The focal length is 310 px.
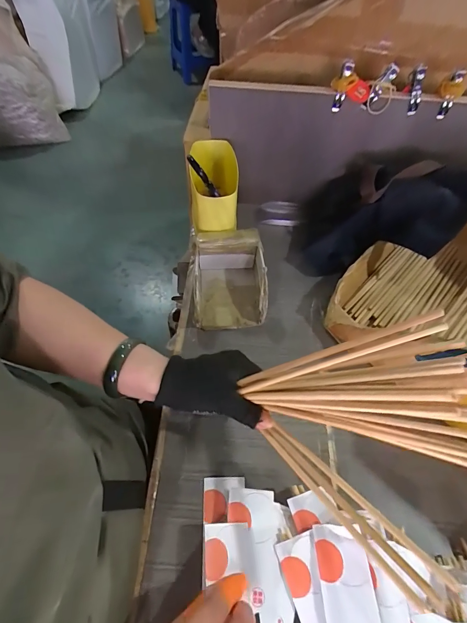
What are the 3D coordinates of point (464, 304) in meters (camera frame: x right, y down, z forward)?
(0.341, -0.010, 0.460)

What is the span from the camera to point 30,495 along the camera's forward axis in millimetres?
208

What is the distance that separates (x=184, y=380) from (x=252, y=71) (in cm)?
55.0

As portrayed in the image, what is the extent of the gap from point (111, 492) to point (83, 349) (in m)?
0.141

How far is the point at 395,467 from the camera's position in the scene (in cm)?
36.6

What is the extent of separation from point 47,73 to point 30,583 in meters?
1.932

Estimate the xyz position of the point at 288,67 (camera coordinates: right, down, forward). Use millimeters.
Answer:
(100, -442, 565)

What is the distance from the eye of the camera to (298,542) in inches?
11.74

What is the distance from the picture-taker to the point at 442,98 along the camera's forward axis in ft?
1.502

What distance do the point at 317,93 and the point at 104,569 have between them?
64.0 centimetres

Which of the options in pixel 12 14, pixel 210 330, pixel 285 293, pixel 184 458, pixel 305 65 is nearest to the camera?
pixel 184 458

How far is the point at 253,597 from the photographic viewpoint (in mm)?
283

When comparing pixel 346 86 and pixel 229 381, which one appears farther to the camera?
pixel 346 86

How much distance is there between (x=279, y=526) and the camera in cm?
31.2

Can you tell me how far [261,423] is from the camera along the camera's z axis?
314 millimetres

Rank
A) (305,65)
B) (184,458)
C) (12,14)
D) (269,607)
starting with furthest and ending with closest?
(12,14)
(305,65)
(184,458)
(269,607)

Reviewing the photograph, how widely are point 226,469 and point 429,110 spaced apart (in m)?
0.585

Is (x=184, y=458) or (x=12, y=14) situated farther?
(x=12, y=14)

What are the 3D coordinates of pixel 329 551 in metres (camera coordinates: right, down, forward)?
(0.087, 0.219, 0.284)

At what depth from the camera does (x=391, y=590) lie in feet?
0.850

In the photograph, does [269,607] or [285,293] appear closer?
[269,607]

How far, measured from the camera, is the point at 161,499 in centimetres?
33.8

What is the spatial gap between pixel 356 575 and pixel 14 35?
209.7cm
